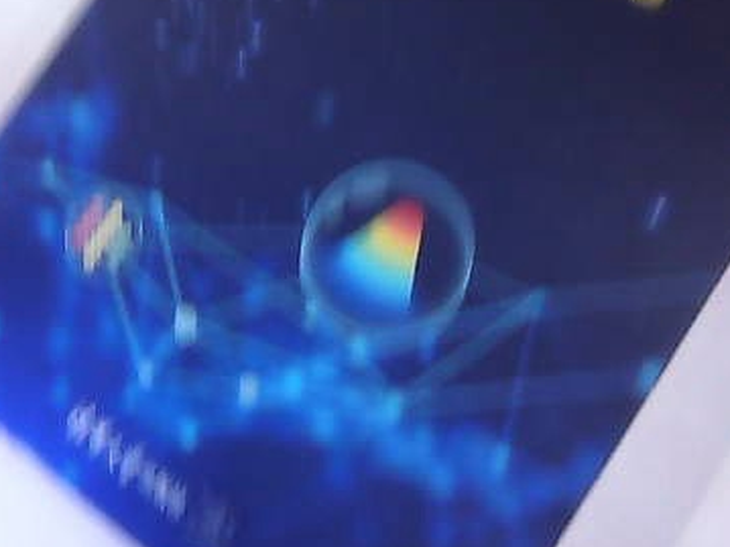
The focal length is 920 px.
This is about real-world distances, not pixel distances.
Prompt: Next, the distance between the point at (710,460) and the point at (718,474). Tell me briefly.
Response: roughly 0.4 cm

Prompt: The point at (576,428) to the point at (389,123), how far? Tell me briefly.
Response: About 9.7 cm.

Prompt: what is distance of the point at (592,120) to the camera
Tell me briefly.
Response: That's 26.0 cm.

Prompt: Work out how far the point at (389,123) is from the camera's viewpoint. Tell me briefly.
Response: About 26.6 cm.

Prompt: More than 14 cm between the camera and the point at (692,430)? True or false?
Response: True

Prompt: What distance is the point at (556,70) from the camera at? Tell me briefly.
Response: It's roughly 26.3 cm from the lens.

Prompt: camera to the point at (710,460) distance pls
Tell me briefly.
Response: Somewhere near 24.7 cm.

